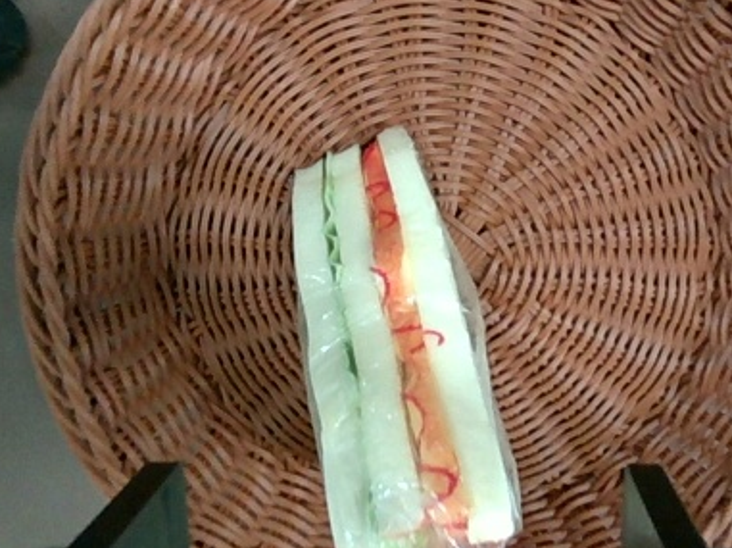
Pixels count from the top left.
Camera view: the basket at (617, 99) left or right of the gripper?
Right.
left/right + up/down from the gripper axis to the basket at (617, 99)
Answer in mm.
Go 70 mm to the right and 84 mm up.
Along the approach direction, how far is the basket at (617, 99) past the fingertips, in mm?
About 135 mm along the axis.
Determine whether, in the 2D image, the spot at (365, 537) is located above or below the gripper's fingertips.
In the 2D image, the spot at (365, 537) is below the gripper's fingertips.
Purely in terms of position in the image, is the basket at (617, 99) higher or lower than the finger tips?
In the image, the basket at (617, 99) appears higher than the finger tips.
